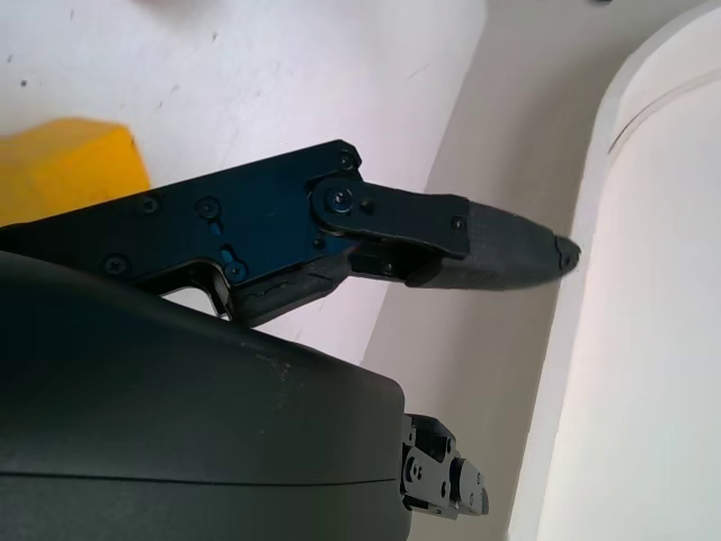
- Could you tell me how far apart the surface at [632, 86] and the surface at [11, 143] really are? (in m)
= 0.934
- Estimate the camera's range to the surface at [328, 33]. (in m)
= 0.402
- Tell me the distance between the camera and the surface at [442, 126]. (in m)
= 0.787
